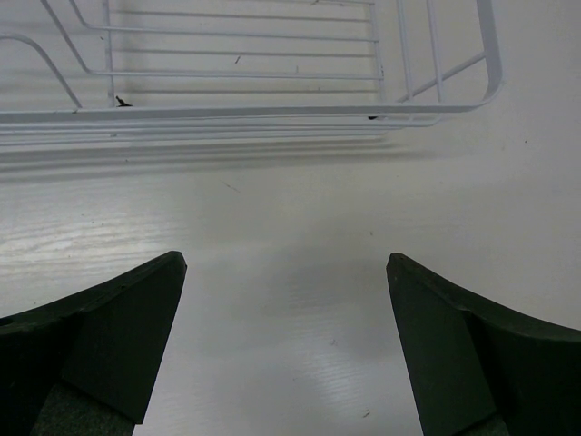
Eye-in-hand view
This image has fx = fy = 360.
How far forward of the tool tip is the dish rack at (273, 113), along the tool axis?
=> About 60 millimeters
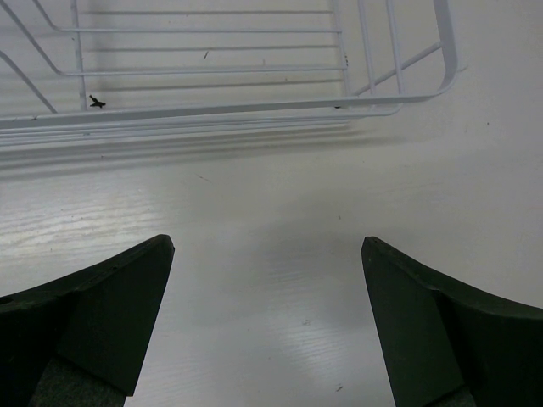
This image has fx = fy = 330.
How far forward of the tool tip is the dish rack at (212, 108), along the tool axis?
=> About 47 millimeters
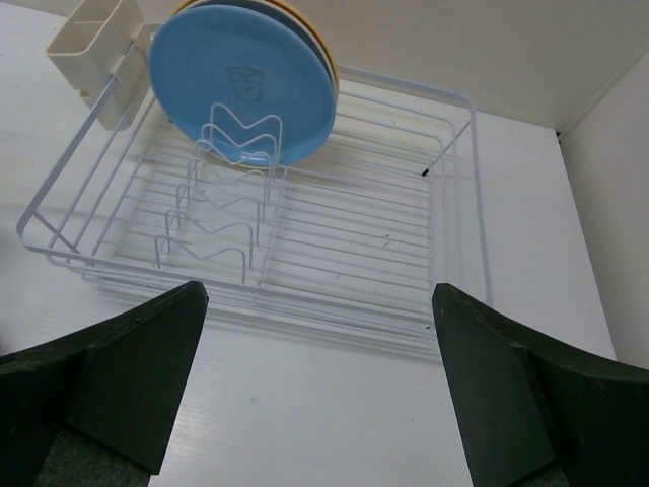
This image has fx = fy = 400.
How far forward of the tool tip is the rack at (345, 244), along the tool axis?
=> About 230 millimeters
